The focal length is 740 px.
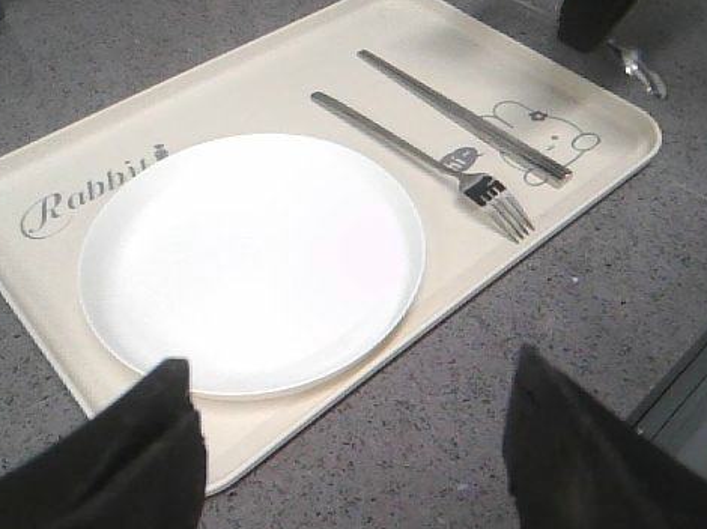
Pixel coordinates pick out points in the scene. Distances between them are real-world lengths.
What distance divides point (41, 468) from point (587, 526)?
0.206ft

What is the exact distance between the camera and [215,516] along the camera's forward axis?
32.3 centimetres

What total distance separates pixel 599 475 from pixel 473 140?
0.405 meters

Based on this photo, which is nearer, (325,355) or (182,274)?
(325,355)

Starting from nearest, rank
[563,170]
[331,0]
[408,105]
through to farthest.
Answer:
1. [563,170]
2. [408,105]
3. [331,0]

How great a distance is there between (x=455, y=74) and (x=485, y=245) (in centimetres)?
16.3

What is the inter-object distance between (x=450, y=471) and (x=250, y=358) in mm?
111

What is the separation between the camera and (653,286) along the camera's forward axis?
39.6cm

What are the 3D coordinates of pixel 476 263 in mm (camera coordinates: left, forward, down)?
(-68, 408, 0)

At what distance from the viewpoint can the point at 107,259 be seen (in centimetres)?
40.4

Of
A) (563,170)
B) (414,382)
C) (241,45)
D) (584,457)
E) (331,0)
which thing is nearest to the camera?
(584,457)

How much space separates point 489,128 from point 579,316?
15.2cm

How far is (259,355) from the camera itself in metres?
0.371

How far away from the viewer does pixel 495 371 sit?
14.38 inches

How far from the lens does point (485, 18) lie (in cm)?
56.8

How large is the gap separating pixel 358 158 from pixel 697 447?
38.67 inches

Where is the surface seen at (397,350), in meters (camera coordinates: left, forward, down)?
(-0.022, 0.363, 0.042)

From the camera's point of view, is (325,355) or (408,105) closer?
(325,355)

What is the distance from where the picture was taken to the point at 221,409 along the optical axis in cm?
35.4

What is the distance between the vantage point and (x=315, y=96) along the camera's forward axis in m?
0.505

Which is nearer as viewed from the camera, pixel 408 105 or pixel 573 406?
pixel 573 406

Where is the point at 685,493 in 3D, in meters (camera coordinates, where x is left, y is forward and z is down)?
(-0.035, 0.078, 0.024)

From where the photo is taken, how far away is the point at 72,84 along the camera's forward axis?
0.529 meters
